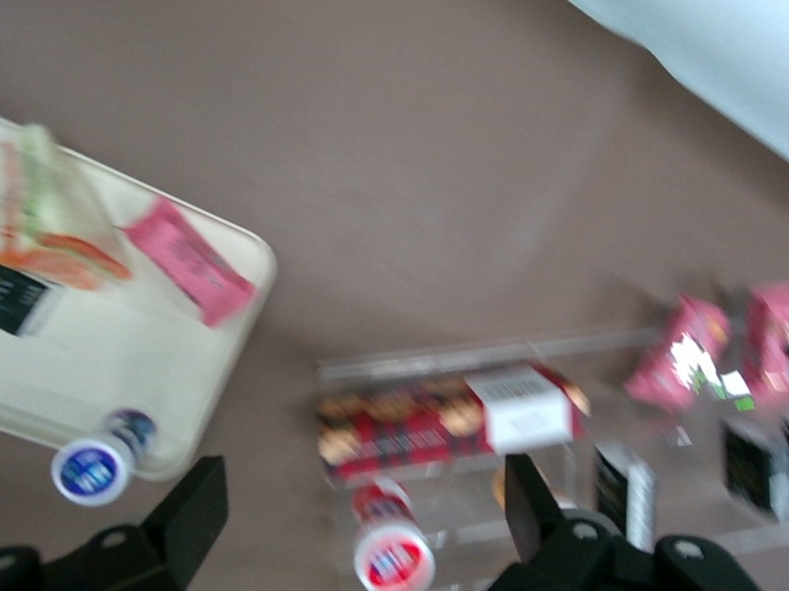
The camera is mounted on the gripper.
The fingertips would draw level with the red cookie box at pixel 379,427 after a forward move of 0.236 m.
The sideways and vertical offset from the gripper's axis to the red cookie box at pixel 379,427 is 0.009 m left and 0.089 m down.
